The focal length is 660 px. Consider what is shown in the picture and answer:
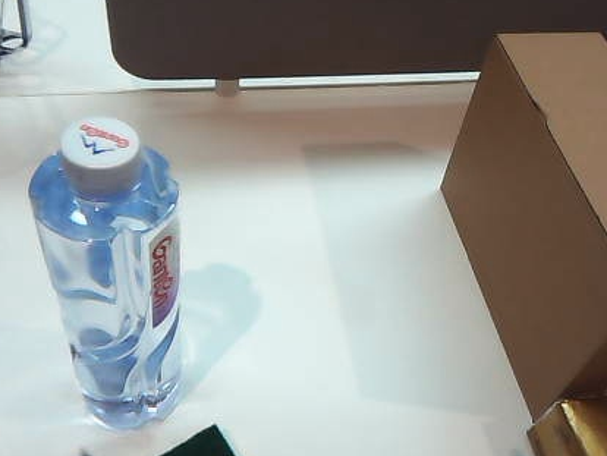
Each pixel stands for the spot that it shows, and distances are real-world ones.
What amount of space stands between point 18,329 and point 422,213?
0.336 meters

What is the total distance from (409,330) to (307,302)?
8.4 centimetres

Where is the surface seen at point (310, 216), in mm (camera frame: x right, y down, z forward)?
(6, -10, 581)

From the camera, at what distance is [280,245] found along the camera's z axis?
557mm

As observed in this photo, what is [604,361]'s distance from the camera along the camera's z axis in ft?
1.328

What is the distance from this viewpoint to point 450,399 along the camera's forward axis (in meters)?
0.486

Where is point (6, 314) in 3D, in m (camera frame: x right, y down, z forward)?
(-0.207, 0.060, 0.492)

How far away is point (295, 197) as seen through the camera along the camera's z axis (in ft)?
1.944

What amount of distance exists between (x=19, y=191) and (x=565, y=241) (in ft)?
1.387

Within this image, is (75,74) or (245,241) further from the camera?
(75,74)

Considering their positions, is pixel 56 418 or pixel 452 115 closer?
pixel 56 418

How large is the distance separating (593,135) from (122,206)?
0.301 metres

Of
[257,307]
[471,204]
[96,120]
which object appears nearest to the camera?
[96,120]

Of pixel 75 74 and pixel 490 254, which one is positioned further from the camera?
pixel 75 74

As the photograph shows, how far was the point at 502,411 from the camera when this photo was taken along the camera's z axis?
0.485m

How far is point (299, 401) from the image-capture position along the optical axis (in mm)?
473

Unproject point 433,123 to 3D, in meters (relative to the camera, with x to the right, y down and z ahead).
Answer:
(0.134, -0.108, 0.679)

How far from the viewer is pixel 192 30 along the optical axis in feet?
1.936

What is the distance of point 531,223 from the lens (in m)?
0.455

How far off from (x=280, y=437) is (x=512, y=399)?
0.176 meters

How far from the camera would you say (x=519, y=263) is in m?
0.478

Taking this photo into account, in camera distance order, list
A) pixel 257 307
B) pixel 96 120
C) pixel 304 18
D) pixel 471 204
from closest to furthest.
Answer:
1. pixel 96 120
2. pixel 257 307
3. pixel 471 204
4. pixel 304 18

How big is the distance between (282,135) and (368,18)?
137mm
